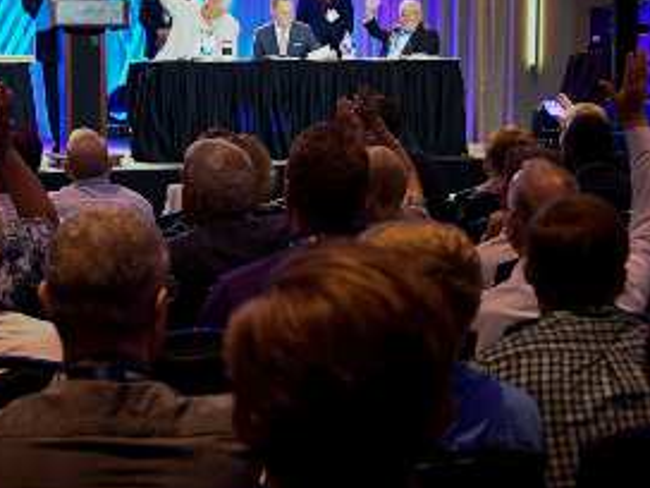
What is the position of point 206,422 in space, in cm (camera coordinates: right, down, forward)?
(-15, 23, 184)

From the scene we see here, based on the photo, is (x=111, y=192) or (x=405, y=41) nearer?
(x=111, y=192)

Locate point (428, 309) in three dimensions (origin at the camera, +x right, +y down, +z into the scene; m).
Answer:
(0.08, 0.05, 1.12)

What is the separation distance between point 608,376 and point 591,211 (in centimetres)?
31

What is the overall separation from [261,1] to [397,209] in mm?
8108

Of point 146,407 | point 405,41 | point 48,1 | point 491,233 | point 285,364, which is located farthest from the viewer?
point 405,41

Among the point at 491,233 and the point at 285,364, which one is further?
the point at 491,233

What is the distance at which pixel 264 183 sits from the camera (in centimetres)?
418

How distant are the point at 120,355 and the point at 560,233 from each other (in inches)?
30.8

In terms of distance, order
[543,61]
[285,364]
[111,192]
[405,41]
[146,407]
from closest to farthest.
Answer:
1. [285,364]
2. [146,407]
3. [111,192]
4. [405,41]
5. [543,61]

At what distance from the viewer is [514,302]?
290 centimetres

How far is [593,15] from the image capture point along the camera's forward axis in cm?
1179

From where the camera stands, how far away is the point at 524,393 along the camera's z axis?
2153mm

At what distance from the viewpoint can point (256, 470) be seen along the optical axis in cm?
187

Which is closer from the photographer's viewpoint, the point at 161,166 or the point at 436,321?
the point at 436,321

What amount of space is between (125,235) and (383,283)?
1.05 meters

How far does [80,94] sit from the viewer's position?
334 inches

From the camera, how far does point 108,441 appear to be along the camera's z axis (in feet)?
5.90

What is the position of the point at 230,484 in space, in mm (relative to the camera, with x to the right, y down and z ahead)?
(-120, 306, 1809)

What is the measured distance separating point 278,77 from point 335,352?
813cm

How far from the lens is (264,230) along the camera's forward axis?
141 inches

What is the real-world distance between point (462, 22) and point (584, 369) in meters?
9.76

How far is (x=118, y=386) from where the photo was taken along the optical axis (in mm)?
1875
